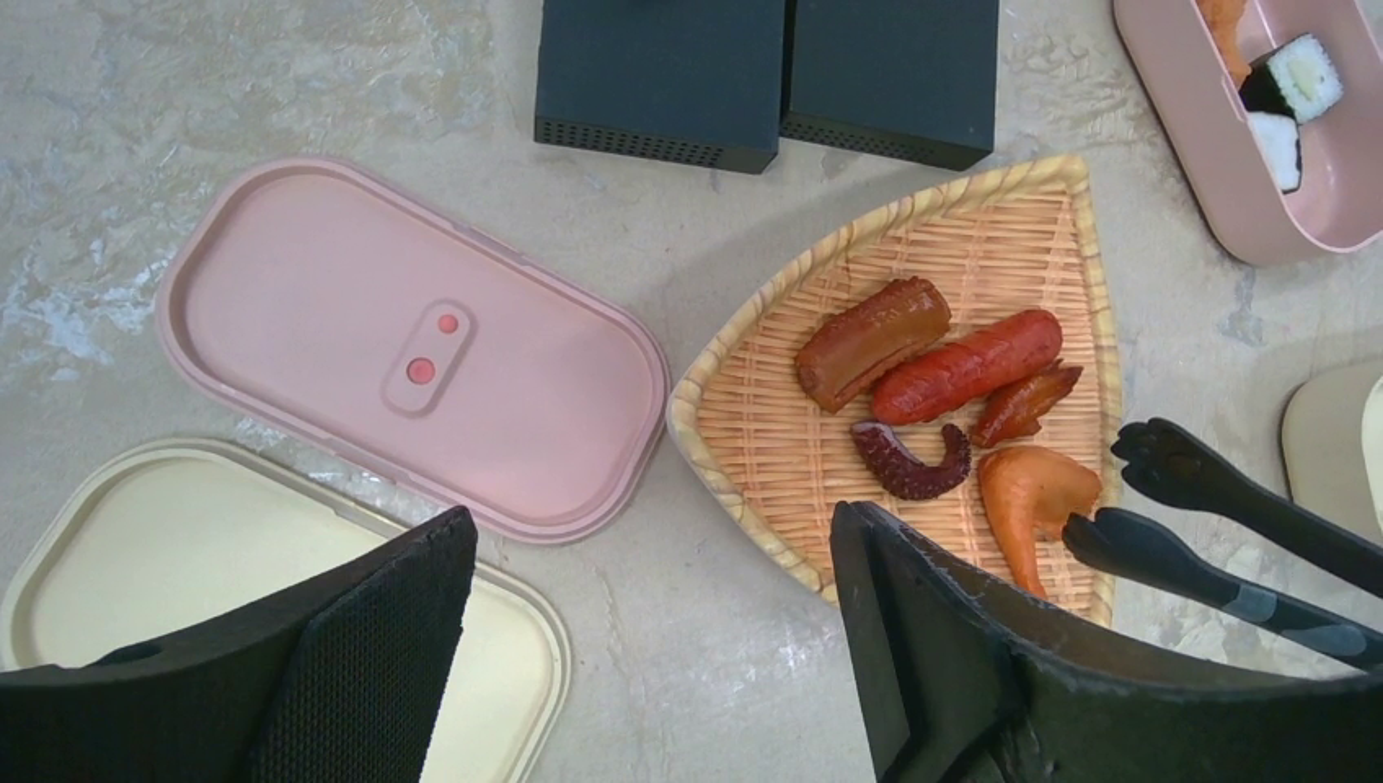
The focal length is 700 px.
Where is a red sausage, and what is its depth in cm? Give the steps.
Position in the image: (1010, 349)
Opposite edges: (954, 342), (979, 397)
Size in the image = √((979 − 954)² + (397 − 342)²) = 60 px
True size ≈ 2.6 cm
Depth = focal length × true size ÷ size in the image = 700 × 2.6 ÷ 60 = 30.3 cm
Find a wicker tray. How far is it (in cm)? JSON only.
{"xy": [992, 235], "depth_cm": 31.5}
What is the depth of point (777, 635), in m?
0.305
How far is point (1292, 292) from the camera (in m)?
0.387
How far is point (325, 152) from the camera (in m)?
0.273
